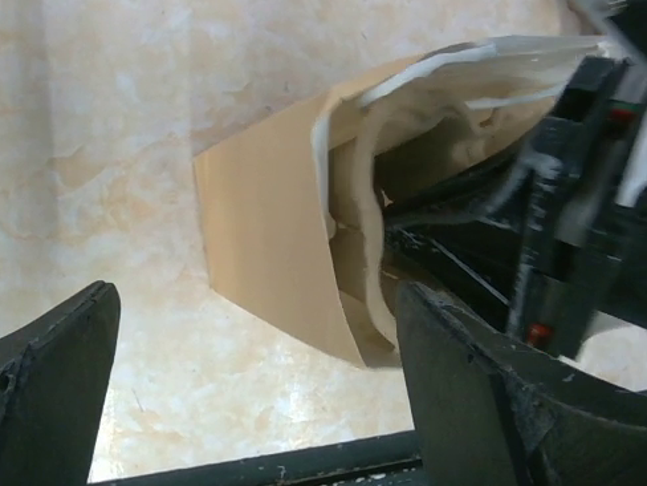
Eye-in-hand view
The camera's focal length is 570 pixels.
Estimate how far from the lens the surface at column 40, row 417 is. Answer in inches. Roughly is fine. 4 inches
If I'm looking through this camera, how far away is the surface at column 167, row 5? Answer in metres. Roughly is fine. 0.45 metres
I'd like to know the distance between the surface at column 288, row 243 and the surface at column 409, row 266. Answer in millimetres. 56 millimetres
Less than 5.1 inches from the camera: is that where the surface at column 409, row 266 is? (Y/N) N
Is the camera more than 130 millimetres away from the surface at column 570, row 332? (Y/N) Y
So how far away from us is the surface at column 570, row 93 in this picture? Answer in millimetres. 191 millimetres
